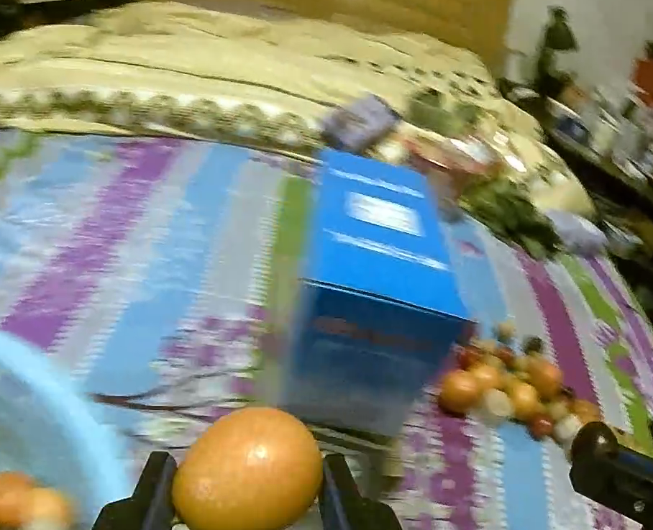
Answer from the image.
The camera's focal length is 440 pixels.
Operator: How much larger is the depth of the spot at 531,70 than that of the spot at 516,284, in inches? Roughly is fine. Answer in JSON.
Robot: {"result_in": 38}
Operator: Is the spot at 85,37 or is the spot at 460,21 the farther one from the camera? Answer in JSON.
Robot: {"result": "spot at 460,21"}
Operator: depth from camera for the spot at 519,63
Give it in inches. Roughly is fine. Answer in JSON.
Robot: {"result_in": 61}
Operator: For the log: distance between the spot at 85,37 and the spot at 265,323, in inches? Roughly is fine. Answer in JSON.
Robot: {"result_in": 38}
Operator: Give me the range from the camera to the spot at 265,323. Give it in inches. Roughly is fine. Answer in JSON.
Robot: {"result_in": 17}
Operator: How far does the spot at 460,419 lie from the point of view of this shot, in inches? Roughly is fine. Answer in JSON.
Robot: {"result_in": 15}
